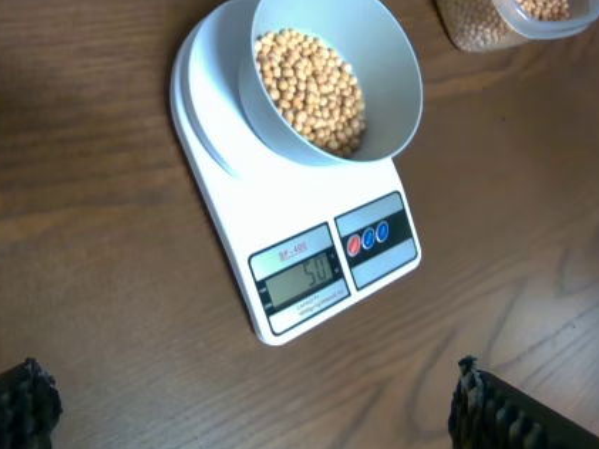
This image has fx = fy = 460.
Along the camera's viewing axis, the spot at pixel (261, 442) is 29.3 centimeters out.
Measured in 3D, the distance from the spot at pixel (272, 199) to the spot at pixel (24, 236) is 14.9 centimeters.
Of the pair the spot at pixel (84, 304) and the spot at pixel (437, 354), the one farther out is the spot at pixel (437, 354).
